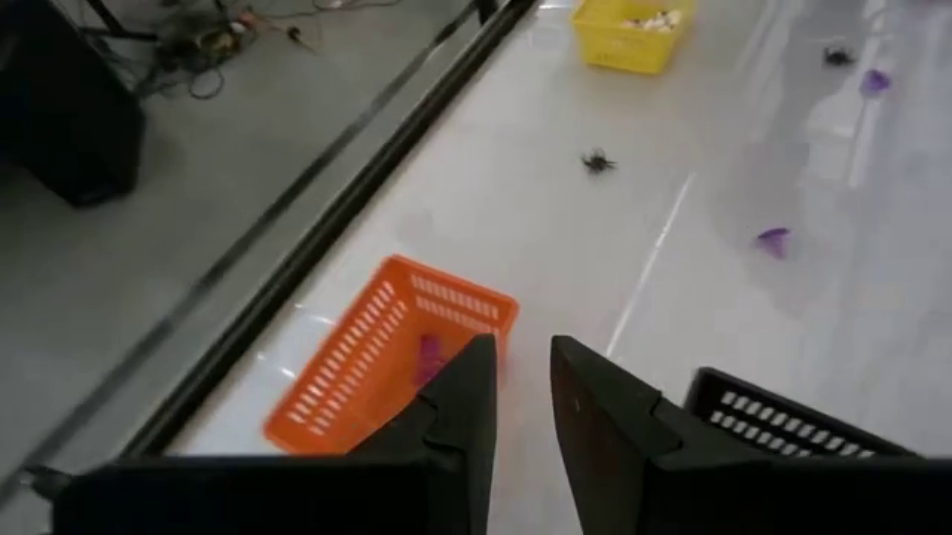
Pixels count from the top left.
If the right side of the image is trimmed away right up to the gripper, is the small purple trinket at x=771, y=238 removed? yes
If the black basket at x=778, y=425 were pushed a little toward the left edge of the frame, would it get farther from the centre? no
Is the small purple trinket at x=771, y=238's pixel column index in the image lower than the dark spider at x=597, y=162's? no
